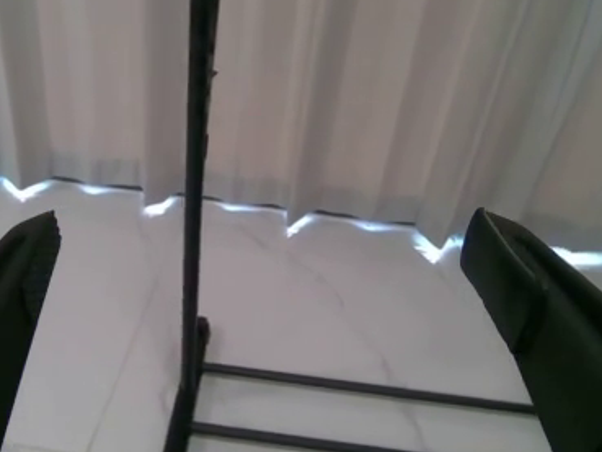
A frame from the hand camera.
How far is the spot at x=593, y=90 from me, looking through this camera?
1.376 m
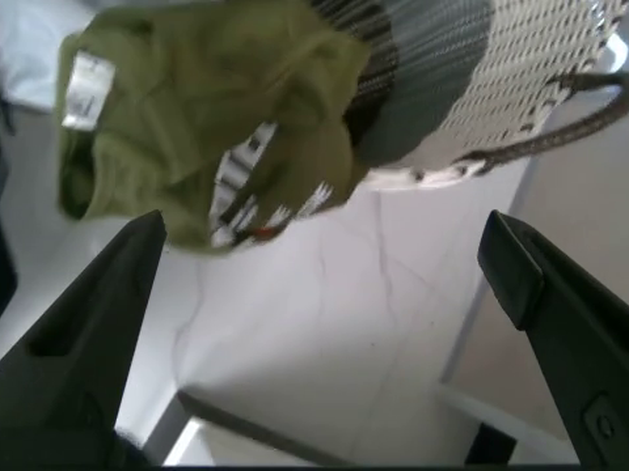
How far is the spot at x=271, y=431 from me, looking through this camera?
0.771 m
